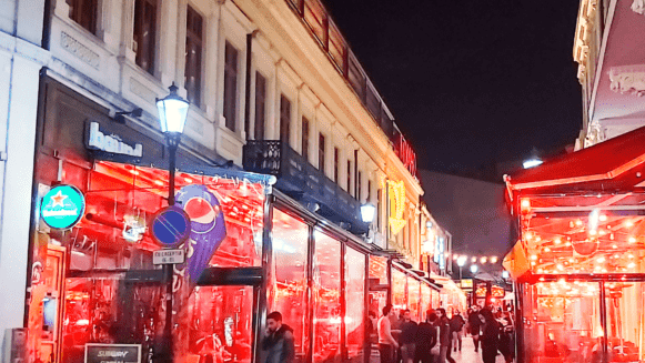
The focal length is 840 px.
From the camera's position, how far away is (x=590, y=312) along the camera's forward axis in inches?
408

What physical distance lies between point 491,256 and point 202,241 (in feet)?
183

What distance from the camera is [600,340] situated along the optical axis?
9.94m

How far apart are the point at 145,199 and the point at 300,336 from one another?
400 centimetres

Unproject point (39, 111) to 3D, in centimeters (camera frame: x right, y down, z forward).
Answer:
(-402, -99, 1228)

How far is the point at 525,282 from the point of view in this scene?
10098 mm

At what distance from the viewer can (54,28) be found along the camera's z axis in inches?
506

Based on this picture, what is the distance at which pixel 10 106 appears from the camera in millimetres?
11723

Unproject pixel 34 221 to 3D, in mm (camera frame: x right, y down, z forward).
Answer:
(-4026, 568, 12076)

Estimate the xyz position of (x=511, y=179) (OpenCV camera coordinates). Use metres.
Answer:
(2.35, -0.03, 10.35)

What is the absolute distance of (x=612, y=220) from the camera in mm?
10504

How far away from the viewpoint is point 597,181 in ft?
38.8

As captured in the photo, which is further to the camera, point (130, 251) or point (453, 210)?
point (453, 210)

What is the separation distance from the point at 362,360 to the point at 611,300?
12023 millimetres

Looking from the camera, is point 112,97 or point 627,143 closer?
point 627,143

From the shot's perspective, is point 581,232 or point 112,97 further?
point 112,97

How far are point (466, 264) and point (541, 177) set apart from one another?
58.1m

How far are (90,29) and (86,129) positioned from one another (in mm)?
1958

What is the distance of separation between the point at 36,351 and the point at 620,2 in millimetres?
9483

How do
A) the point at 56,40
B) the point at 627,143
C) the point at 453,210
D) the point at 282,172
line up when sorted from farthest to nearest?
1. the point at 453,210
2. the point at 282,172
3. the point at 56,40
4. the point at 627,143

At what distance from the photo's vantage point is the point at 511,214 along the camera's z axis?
38.5ft

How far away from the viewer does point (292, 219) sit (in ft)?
51.9

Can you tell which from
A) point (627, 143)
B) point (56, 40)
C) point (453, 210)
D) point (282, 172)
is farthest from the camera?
point (453, 210)
